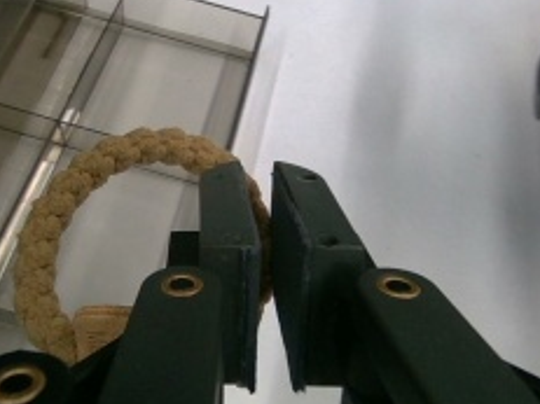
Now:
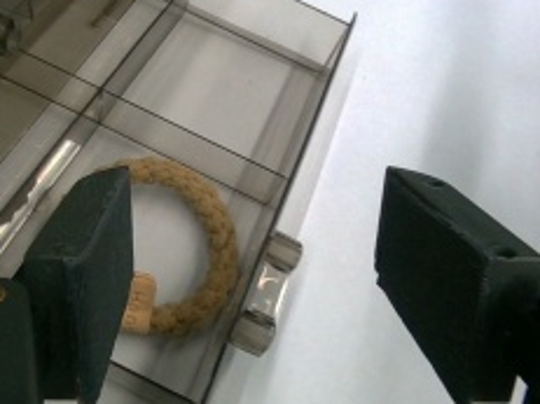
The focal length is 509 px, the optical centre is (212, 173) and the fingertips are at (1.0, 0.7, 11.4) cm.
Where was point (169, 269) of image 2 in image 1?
[143, 264]
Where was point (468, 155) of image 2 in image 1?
[390, 109]
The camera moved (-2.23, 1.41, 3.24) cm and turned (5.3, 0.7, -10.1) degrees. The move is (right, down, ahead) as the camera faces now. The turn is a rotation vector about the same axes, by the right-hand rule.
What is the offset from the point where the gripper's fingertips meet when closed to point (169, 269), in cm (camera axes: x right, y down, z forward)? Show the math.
Match in image 1: (143, 264)
Lens distortion: small
Without the rotation = (143, 264) rotated by (-5.3, -0.7, 10.1) degrees = (116, 299)
Disparity in x = 116 − 169 = -53 px
Pixels from centre = 116 − 212 = -96 px
Depth = (focal length × move right − pixels from centre × move ahead) ÷ disparity = (509 × (-2.23) − (-96) × 3.24) ÷ (-53) = (-1135.07 − (-311.04)) ÷ (-53) = -824.03 ÷ (-53) = 15.5 cm
Right of the camera = (x − centre x) × depth ÷ focal length = (169 − 212) × 15.5 ÷ 509 = -1.3 cm
Down from the camera = (y − centre y) × depth ÷ focal length = (269 − 173) × 15.5 ÷ 509 = 2.9 cm
Offset = (right, down, depth) − fingertips = (-1.3, 2.9, 15.5) − (1.0, 0.7, 11.4) = (-2.3, 2.2, 4.1) cm
Would closing now pinch that exact spot? no
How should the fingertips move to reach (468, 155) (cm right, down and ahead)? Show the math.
Match in image 1: (390, 109)
Lens distortion: small
Without the rotation = (390, 109) rotated by (-5.3, -0.7, 10.1) degrees = (387, 188)
Disparity in x = 387 − 468 = -81 px
Pixels from centre = 387 − 212 = 175 px
Depth = (focal length × move right − pixels from centre × move ahead) ÷ disparity = (509 × (-2.23) − 175 × 3.24) ÷ (-81) = (-1135.07 − 567) ÷ (-81) = -1702.07 ÷ (-81) = 21.0 cm
Right of the camera = (x − centre x) × depth ÷ focal length = (468 − 212) × 21.0 ÷ 509 = 10.6 cm
Down from the camera = (y − centre y) × depth ÷ focal length = (155 − 173) × 21.0 ÷ 509 = -0.7 cm
Offset = (right, down, depth) − fingertips = (10.6, -0.7, 21.0) − (1.0, 0.7, 11.4) = (9.6, -1.4, 9.6) cm
Would closing now pinch that exact spot? no
